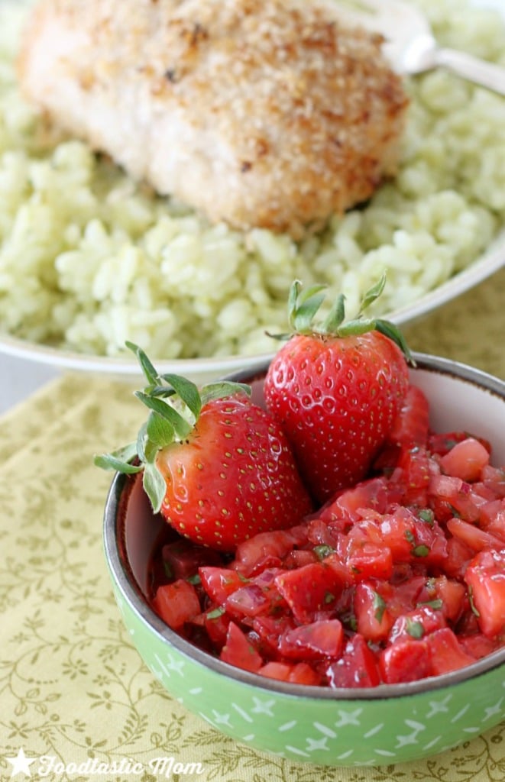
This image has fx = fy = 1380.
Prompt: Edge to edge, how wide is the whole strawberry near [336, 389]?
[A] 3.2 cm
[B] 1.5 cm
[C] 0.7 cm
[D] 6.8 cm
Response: A

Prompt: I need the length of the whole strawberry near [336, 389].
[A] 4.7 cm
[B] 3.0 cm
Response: A

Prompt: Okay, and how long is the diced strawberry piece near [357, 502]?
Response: 1.8 cm

